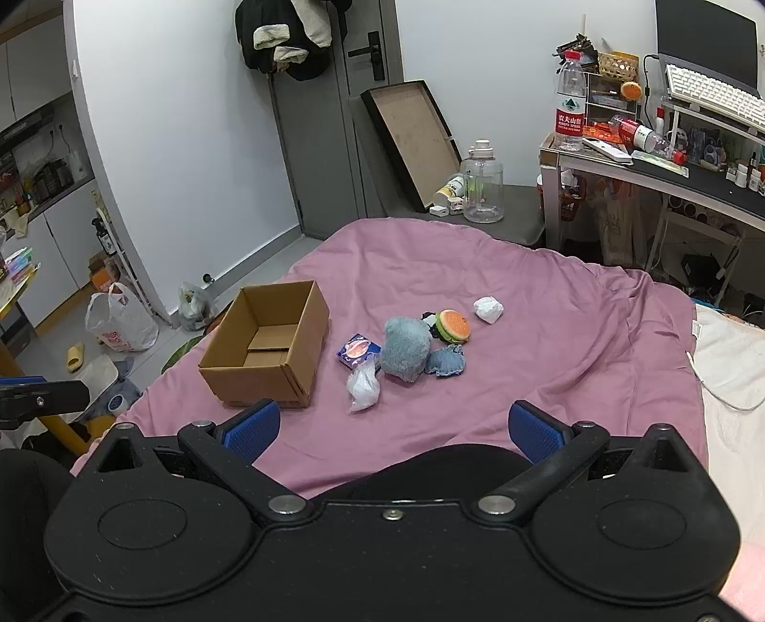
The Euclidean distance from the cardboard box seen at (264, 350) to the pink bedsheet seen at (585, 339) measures 55.7 cm.
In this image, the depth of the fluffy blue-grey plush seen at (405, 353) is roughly 48.4 cm.
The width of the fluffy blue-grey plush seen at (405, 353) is 6.5 cm.
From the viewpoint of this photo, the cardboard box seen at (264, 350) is 61.3 cm away.
